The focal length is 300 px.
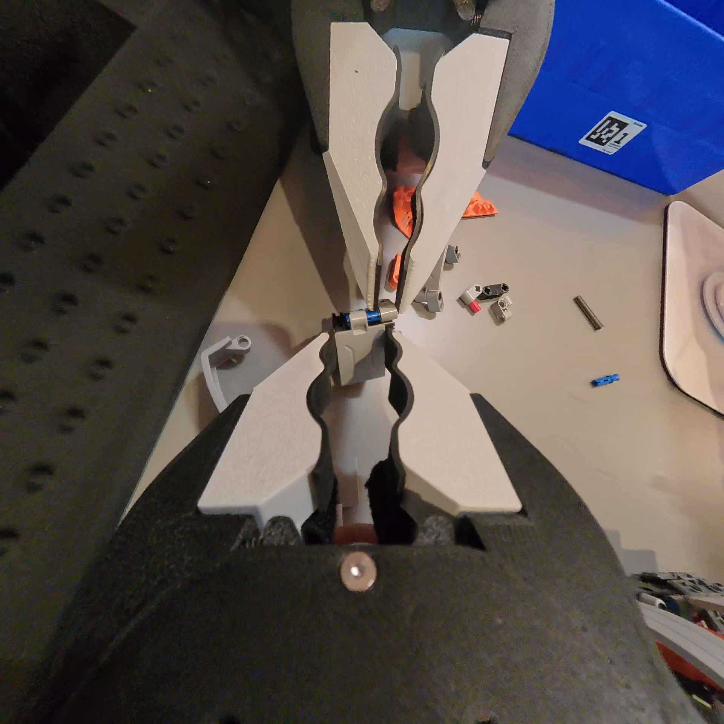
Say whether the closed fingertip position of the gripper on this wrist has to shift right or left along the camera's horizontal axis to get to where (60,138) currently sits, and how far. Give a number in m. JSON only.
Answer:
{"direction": "left", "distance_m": 0.144}

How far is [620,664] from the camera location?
0.139 ft

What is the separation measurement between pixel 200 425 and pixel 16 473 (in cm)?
6.1

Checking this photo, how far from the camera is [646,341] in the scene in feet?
0.852

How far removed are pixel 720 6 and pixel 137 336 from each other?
2.004ft

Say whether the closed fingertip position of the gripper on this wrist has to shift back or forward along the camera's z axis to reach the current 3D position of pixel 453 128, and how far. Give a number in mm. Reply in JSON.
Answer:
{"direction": "back", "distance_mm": 38}

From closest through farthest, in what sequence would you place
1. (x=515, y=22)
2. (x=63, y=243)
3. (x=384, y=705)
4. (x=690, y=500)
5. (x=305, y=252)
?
(x=384, y=705) < (x=515, y=22) < (x=63, y=243) < (x=305, y=252) < (x=690, y=500)

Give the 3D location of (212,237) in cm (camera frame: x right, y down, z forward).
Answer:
(-7.8, -6.5, 15.7)

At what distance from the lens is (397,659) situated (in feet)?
0.134

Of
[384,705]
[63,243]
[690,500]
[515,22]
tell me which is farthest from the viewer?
[690,500]

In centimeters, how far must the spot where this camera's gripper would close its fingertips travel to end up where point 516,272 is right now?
15.7

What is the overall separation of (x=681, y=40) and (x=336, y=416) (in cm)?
32.8

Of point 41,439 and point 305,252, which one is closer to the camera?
point 41,439

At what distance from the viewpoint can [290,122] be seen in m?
0.198

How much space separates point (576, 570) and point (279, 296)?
16.9 centimetres

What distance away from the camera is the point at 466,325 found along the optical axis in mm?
211

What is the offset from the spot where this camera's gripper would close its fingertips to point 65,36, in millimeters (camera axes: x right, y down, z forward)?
(-150, -149, 0)

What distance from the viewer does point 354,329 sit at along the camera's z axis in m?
0.142

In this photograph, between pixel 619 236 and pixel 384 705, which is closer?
pixel 384 705

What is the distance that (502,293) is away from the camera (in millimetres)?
219

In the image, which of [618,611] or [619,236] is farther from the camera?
[619,236]

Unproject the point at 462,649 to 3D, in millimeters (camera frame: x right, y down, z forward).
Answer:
(14, 39, 42)

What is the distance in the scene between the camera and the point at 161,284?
0.466ft

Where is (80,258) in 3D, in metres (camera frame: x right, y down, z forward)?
(-0.124, -0.046, 0.134)

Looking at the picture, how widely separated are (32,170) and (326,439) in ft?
0.611

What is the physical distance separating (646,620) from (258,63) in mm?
343

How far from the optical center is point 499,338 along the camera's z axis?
0.709ft
